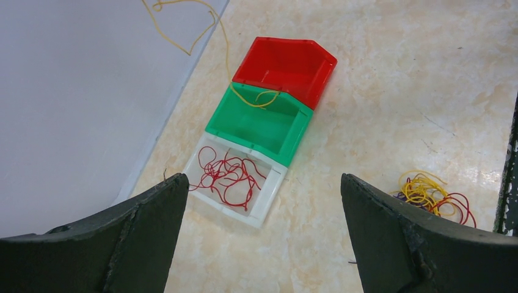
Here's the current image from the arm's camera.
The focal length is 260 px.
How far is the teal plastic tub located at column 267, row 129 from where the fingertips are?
The gap is 42.0 cm.
